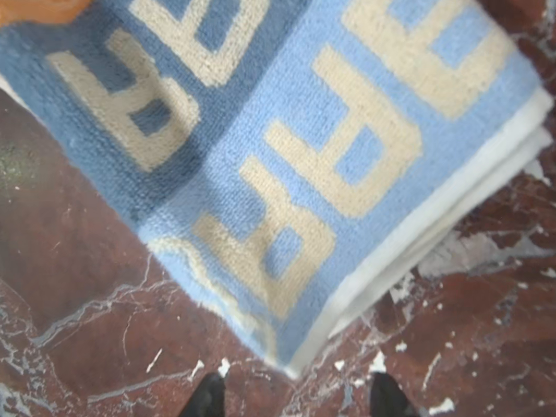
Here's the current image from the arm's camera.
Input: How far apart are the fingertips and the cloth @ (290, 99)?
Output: Looks like 7.8 centimeters.
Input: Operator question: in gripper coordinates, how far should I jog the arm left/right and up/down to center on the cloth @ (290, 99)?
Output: Go 0.1 centimeters right and 6.1 centimeters up.
